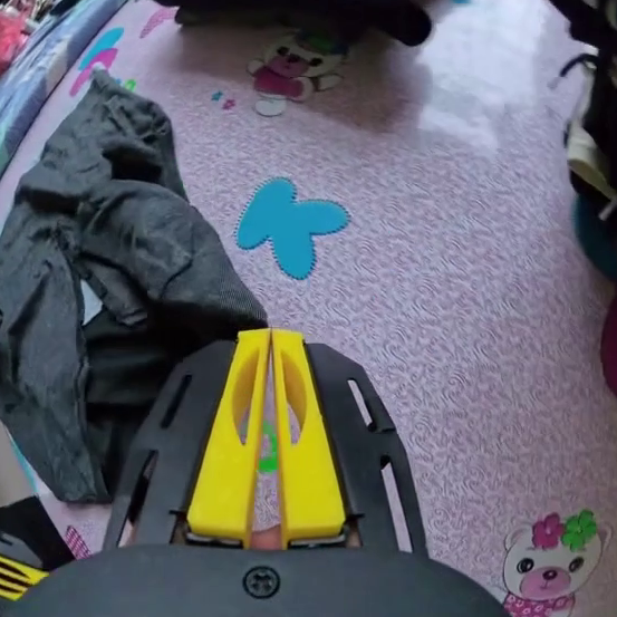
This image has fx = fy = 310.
**camera to the point at x=449, y=231 distance pls
(Unit: mm) Just the number.**
212

**camera to the point at x=266, y=186 distance pls
(Unit: mm) Just the number.**
258

**camera to the point at x=509, y=242 distance pls
(Unit: mm) Just the number.**
199

**camera to the point at x=508, y=537 distance pls
(Unit: mm) Just the number.**
164

**camera to the point at x=41, y=343 distance pls
(Unit: mm) Just the number.**
315

**camera to the point at x=424, y=222 distance pls
(Unit: mm) Just the number.**
218

**What's the as-the-crow-flies distance from the point at x=41, y=343 to the point at x=508, y=537, in mm? Just the number.**
534

